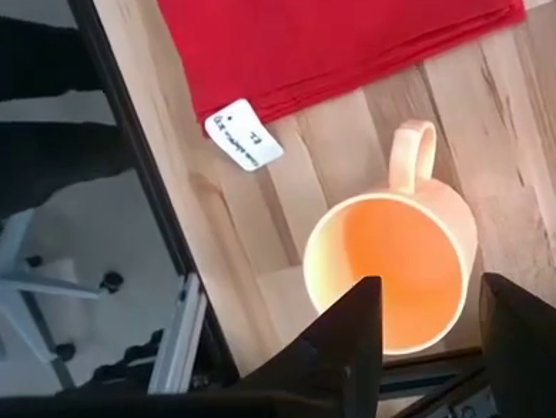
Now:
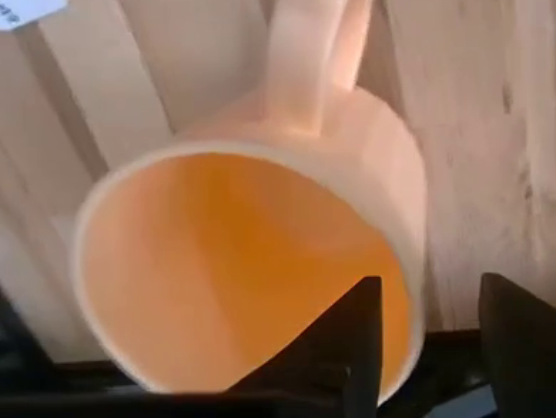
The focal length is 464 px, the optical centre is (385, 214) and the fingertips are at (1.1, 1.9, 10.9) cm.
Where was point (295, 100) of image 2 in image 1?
[401, 178]
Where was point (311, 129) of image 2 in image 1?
[409, 189]
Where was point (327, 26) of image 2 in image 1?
[412, 147]
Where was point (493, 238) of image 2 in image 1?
[528, 268]
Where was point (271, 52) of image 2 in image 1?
[394, 158]
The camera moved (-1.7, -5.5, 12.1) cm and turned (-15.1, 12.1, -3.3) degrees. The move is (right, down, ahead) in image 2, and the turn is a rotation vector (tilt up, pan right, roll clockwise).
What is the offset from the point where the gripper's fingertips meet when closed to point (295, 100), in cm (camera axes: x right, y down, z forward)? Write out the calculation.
In image 1: (401, 178)
Lens distortion: small
With the camera's turn undone = (401, 178) rotated by (15.1, -12.1, 3.3) degrees = (306, 45)
Parallax in y = 45 - 100 = -55 px
Pixels from centre = 45 - 214 = -169 px
Depth = (focal length · move down - pixels from centre · move ahead) / parallax = (464 · (-5.5) - (-169) · 12.1) / (-55) = (-2552 - (-2044.9)) / (-55) = -507.1 / (-55) = 9.2 cm
Right of the camera = (x - centre x) · depth / focal length = (295 - 385) · 9.2 / 464 = -1.8 cm
Down from the camera = (y - centre y) · depth / focal length = (100 - 214) · 9.2 / 464 = -2.3 cm
Offset = (right, down, depth) - fingertips = (-1.8, -2.3, 9.2) - (1.1, 1.9, 10.9) = (-2.9, -4.2, -1.7) cm
Between the fingers? no
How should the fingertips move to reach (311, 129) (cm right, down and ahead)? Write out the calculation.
In image 1: (409, 189)
Lens distortion: small
With the camera's turn undone = (409, 189) rotated by (15.1, -12.1, 3.3) degrees = (314, 59)
Parallax in y = 59 - 129 = -70 px
Pixels from centre = 59 - 214 = -155 px
Depth = (focal length · move down - pixels from centre · move ahead) / parallax = (464 · (-5.5) - (-155) · 12.1) / (-70) = (-2552 - (-1875.5)) / (-70) = -676.5 / (-70) = 9.7 cm
Right of the camera = (x - centre x) · depth / focal length = (311 - 385) · 9.7 / 464 = -1.5 cm
Down from the camera = (y - centre y) · depth / focal length = (129 - 214) · 9.7 / 464 = -1.8 cm
Offset = (right, down, depth) - fingertips = (-1.5, -1.8, 9.7) - (1.1, 1.9, 10.9) = (-2.6, -3.7, -1.2) cm
Between the fingers? no
